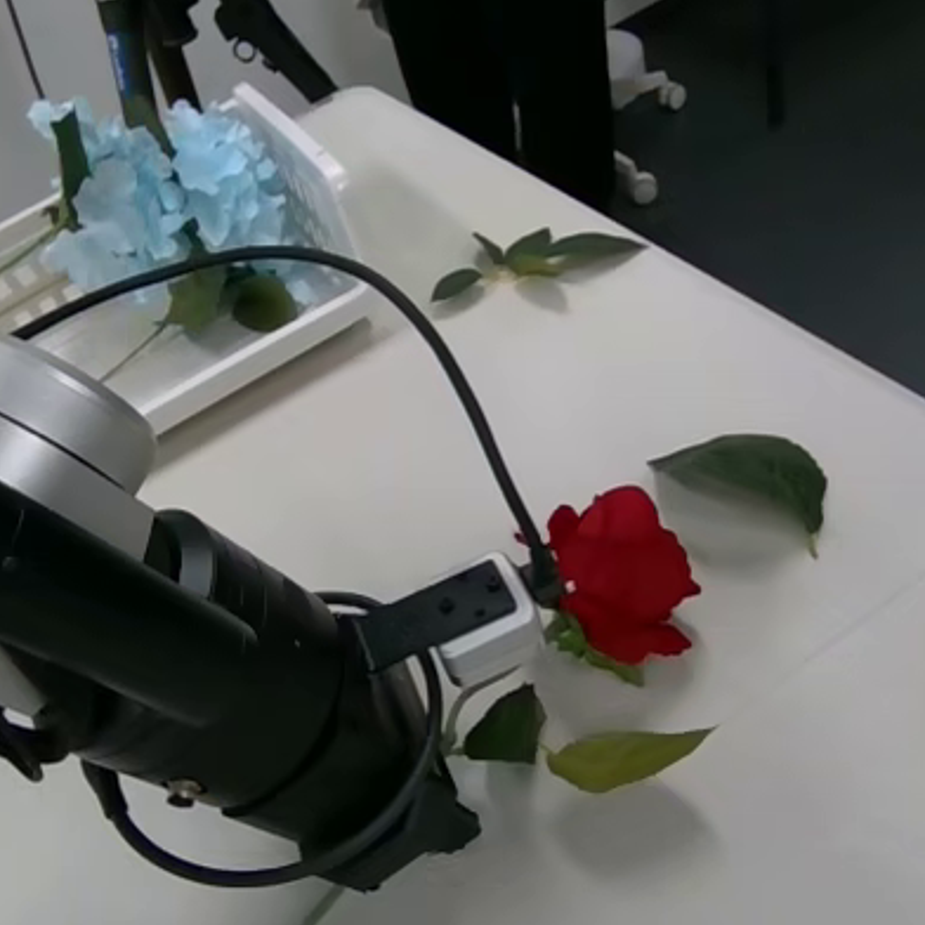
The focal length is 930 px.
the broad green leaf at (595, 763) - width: 1.9 cm
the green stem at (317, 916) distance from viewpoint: 42.2 cm
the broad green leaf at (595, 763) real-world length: 6.5 cm
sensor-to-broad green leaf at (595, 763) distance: 37.7 cm
